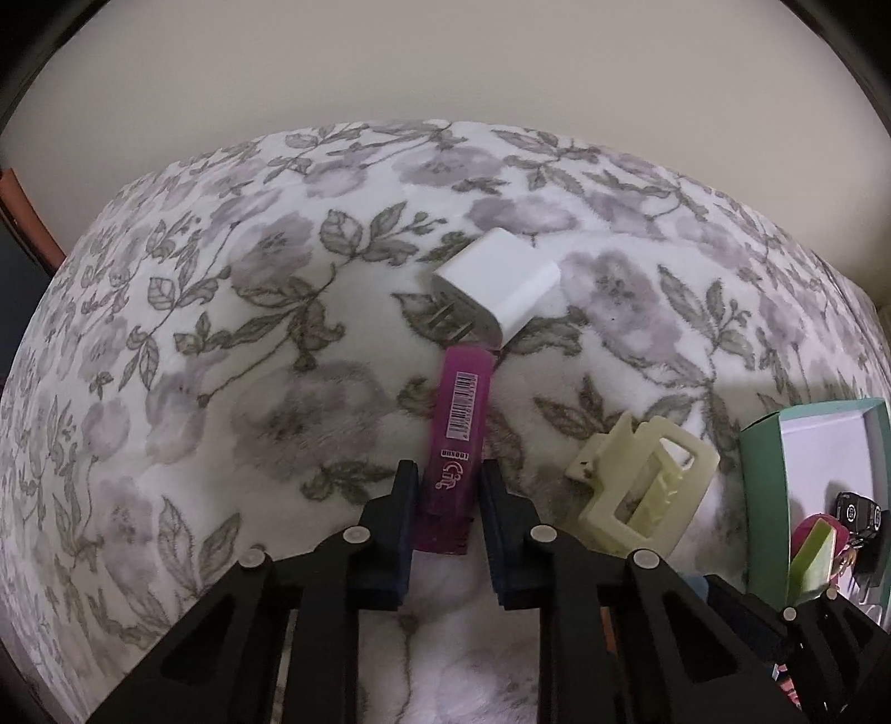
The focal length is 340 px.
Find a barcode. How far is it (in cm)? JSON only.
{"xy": [465, 383], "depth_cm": 12.9}
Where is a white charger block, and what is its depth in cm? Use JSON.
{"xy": [496, 282], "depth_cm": 13.3}
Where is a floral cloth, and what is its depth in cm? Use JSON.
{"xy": [227, 368], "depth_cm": 15.0}
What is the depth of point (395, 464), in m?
0.129
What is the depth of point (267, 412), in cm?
13.9
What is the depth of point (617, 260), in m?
0.171
